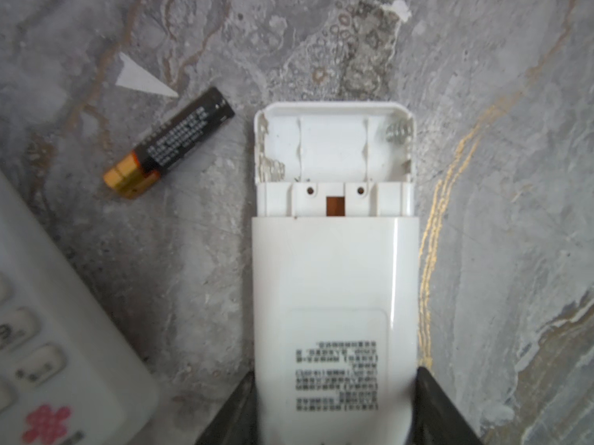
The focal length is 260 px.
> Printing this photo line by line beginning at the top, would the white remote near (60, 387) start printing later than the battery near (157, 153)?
Yes
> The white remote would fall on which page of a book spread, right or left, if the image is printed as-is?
Left
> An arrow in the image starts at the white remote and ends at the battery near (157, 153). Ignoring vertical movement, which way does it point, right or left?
Right
